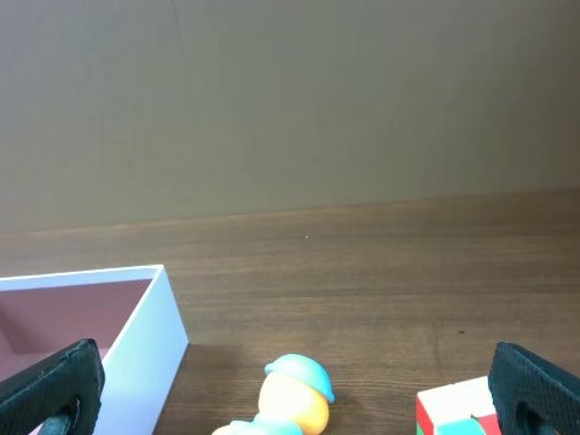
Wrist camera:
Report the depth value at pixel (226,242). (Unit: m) About 0.571 m.
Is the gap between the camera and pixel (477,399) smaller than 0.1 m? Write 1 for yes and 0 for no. 0
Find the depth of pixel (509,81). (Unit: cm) About 52.5 cm.
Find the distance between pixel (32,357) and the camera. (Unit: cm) About 39.6 cm.
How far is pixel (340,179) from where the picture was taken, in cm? About 61.5 cm.
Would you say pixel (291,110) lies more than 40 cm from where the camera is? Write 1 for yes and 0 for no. 1
